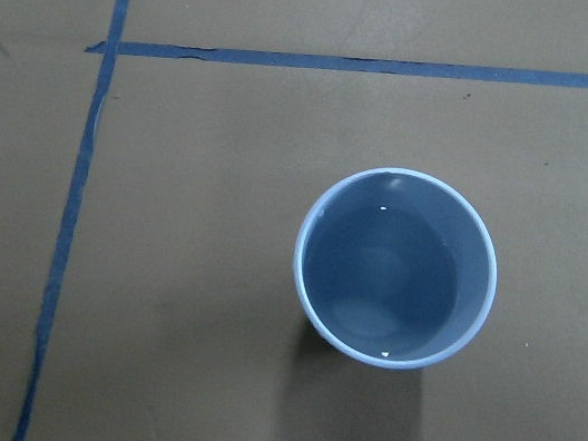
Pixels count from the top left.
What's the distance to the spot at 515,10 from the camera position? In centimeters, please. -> 35
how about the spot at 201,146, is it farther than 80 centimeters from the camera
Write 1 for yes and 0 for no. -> 0
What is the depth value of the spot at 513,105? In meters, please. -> 0.33
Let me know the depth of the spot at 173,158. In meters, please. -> 0.33
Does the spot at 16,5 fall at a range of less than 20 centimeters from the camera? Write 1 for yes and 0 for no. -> 0
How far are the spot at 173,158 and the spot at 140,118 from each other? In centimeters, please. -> 4
